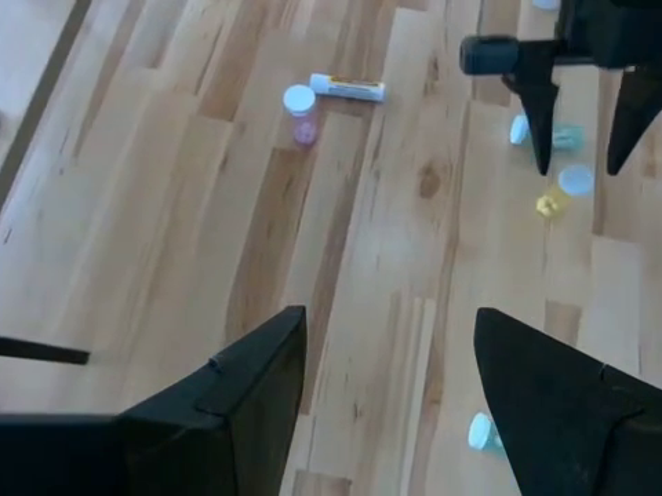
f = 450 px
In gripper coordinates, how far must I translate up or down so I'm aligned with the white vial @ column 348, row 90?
5.5 cm up
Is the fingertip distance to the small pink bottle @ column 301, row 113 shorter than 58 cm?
Yep
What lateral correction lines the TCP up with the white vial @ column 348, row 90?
2.2 cm to the left
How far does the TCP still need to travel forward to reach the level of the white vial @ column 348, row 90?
36.6 cm
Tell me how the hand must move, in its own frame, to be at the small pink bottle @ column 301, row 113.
5.9 cm to the left, 3.7 cm up and 29.5 cm forward
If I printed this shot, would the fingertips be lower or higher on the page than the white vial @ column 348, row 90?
Lower
